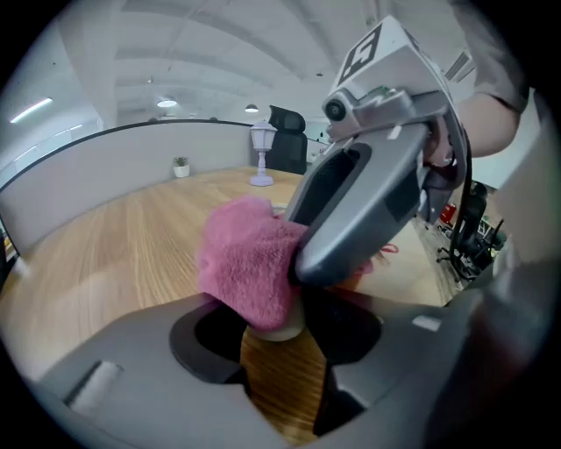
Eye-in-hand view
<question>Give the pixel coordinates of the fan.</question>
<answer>I can't see the fan here.</answer>
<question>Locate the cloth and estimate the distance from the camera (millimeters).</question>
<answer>[246, 264], 65 millimeters</answer>
